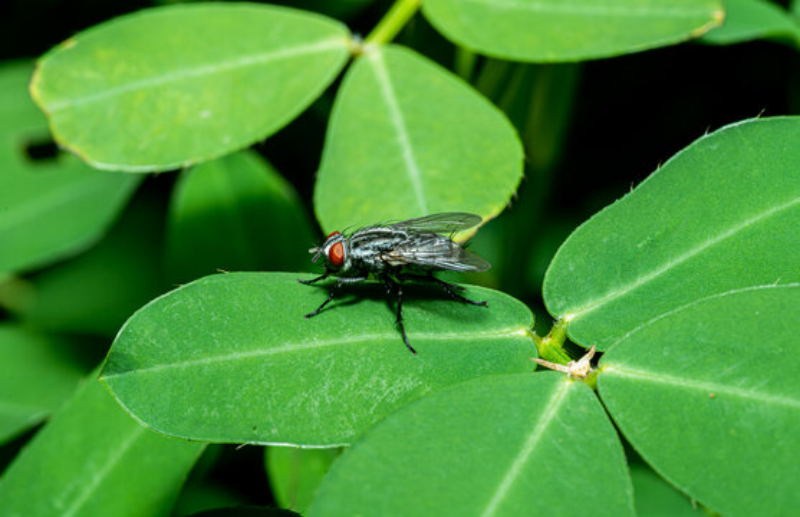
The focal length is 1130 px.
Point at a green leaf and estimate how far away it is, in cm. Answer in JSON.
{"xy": [300, 359], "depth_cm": 5.5}
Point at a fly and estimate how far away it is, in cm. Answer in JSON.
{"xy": [400, 257], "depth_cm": 7.0}
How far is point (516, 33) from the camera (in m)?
0.072
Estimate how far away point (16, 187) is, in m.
0.087
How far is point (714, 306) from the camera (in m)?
0.053
